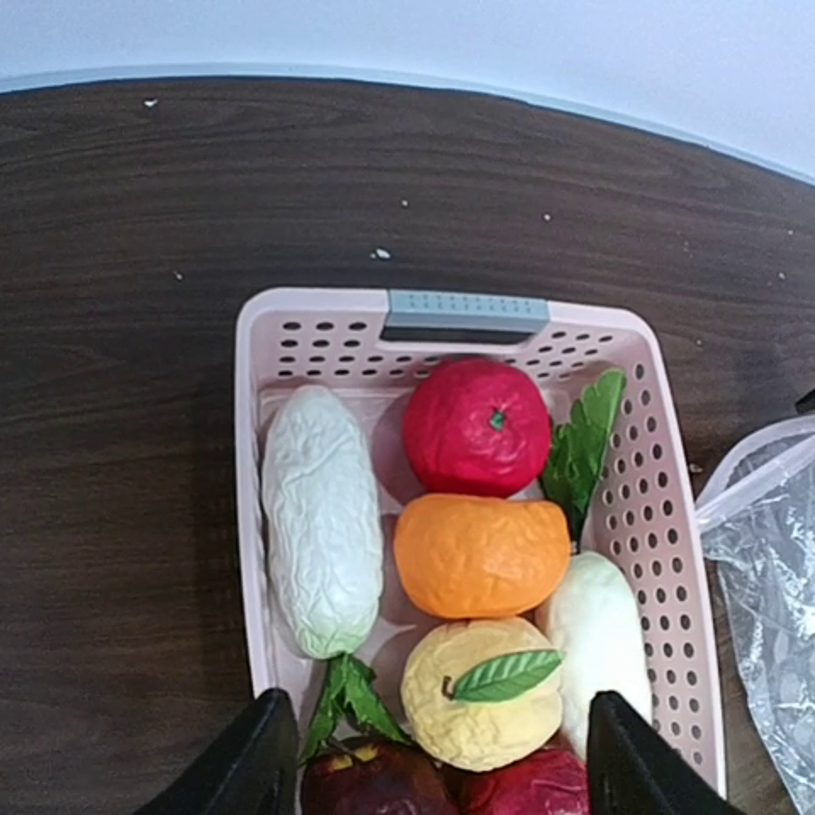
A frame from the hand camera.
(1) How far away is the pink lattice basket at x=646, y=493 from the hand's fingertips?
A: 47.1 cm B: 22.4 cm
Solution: B
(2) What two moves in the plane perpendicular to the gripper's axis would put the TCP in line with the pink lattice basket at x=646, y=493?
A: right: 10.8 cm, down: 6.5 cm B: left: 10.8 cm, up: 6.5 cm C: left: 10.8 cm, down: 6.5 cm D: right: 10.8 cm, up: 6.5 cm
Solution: A
